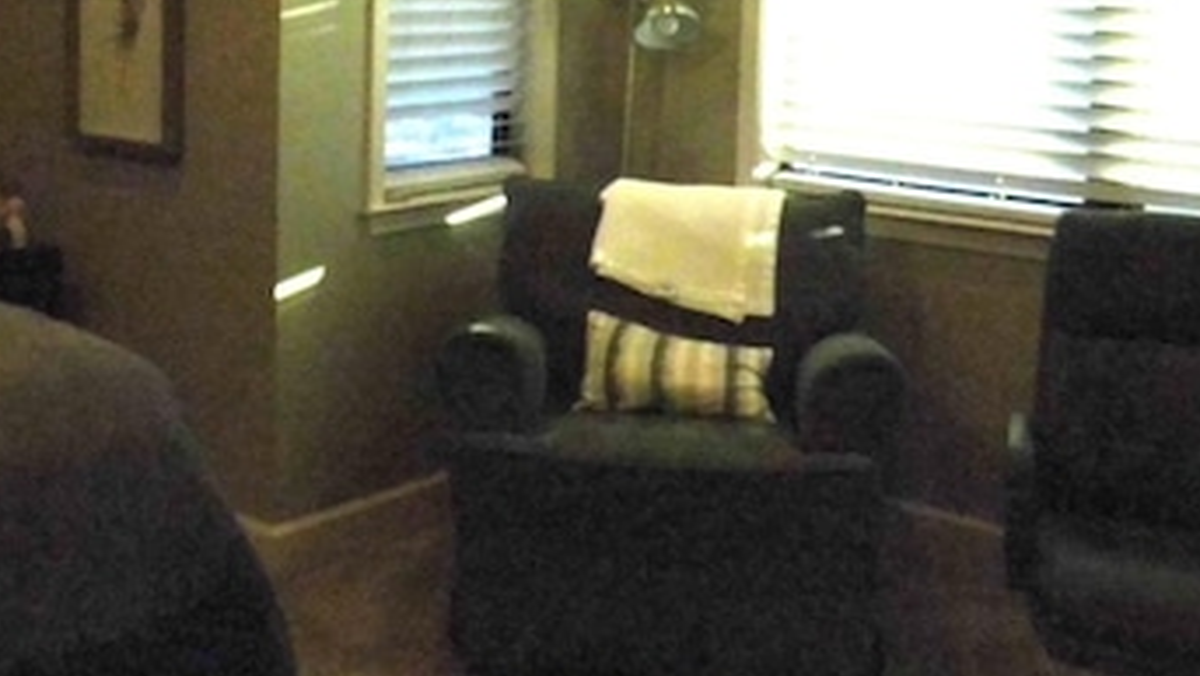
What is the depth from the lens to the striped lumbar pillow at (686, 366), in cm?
365.6
